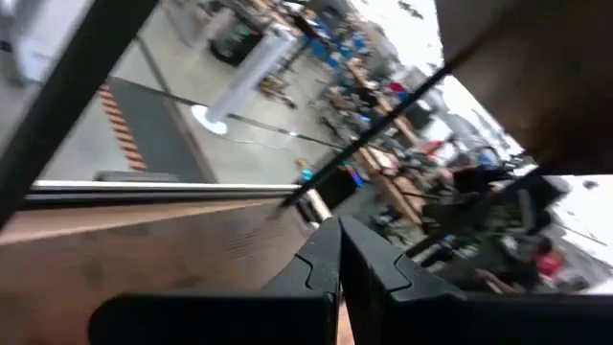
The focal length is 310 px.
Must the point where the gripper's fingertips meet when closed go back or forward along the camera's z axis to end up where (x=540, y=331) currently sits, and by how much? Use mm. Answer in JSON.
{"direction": "back", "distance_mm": 75}

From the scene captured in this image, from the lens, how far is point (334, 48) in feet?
12.299

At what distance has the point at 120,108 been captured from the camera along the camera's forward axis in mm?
1713

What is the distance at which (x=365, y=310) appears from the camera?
0.073 m

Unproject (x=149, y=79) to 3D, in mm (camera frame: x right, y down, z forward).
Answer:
(-1104, -667, 2147)

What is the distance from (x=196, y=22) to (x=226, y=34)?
407 mm

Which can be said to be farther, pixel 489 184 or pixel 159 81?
pixel 159 81

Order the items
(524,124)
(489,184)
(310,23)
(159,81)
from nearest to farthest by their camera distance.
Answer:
1. (524,124)
2. (489,184)
3. (159,81)
4. (310,23)

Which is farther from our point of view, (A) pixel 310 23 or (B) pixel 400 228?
(A) pixel 310 23

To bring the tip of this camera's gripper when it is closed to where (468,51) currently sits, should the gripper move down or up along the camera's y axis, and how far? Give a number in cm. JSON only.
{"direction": "up", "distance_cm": 13.7}

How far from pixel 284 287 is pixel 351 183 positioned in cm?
227.7

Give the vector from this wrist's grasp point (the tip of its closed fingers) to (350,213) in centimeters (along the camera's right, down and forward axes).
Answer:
(29.0, 25.8, 213.7)

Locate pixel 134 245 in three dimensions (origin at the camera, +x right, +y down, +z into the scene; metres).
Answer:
(-0.234, 0.095, 0.414)

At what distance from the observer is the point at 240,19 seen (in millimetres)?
3095

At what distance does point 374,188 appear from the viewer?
2160mm

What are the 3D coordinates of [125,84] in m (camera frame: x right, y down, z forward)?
(-1.121, -0.552, 1.890)

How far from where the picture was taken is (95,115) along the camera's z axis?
1.588 m

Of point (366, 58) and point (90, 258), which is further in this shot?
point (366, 58)

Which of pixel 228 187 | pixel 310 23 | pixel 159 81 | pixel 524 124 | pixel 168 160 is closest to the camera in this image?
pixel 524 124

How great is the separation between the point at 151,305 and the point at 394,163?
7.546 ft

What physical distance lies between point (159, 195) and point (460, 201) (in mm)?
460

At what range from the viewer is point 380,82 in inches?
150.23

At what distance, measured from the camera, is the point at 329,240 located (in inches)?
3.26

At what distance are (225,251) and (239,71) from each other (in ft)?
6.254

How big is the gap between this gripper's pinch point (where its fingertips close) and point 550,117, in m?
0.261

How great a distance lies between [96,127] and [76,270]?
148.2 centimetres

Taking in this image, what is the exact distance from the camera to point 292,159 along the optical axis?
2969mm
